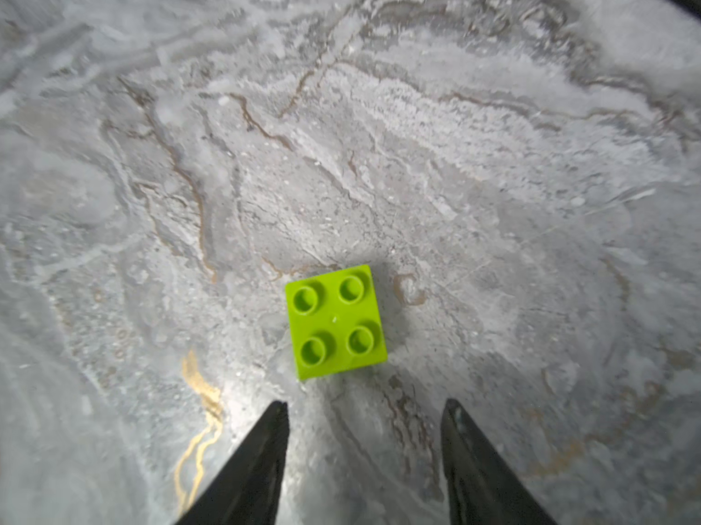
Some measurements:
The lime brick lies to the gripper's left.
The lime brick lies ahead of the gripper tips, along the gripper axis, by 1.9 centimetres.
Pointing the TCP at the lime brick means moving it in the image up.
